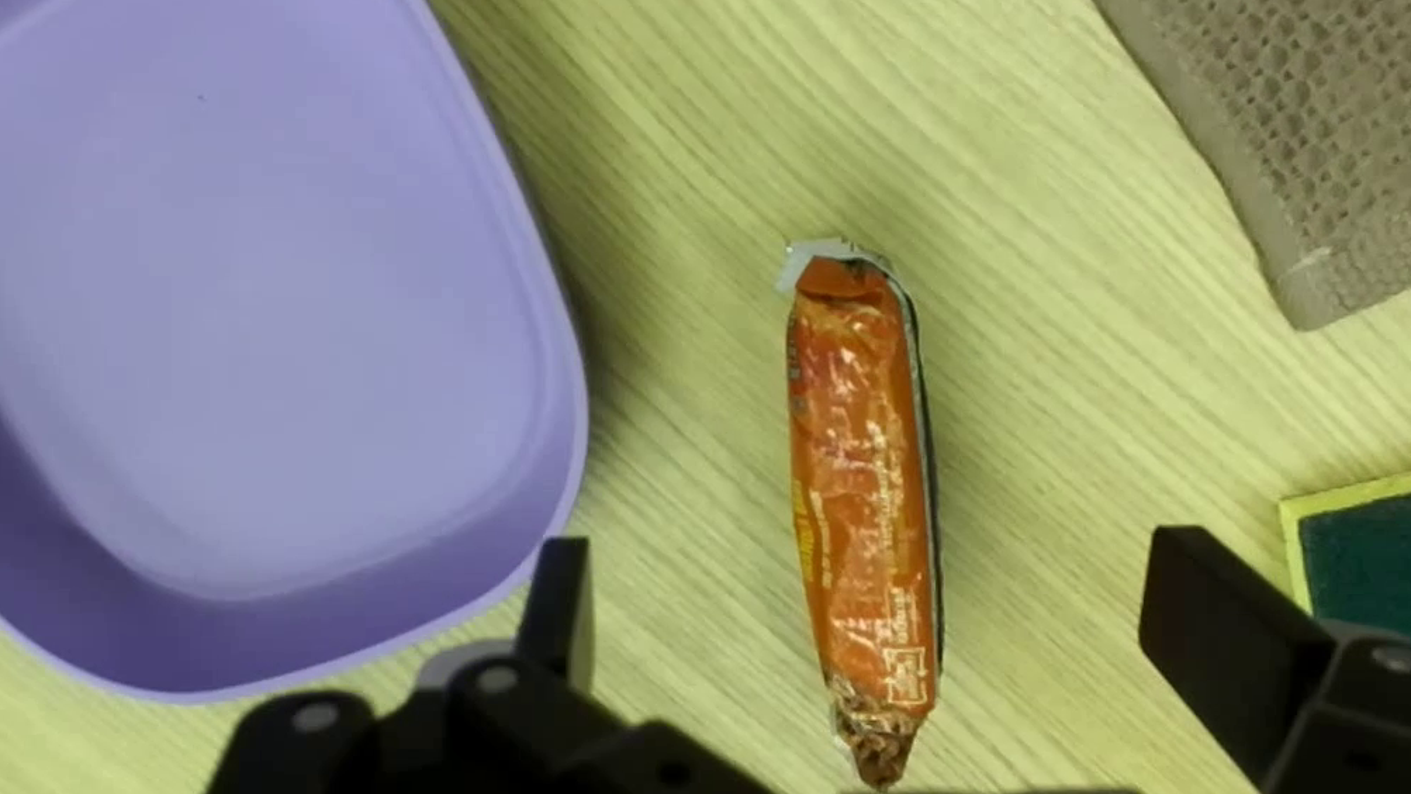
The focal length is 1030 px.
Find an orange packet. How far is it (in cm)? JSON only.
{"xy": [864, 469], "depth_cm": 21.0}
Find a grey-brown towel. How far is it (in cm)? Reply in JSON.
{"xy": [1358, 78], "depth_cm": 20.4}
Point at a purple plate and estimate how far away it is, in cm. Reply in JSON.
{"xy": [176, 310], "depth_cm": 26.2}
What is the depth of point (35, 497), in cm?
28.1
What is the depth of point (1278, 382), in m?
0.231
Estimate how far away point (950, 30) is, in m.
0.218
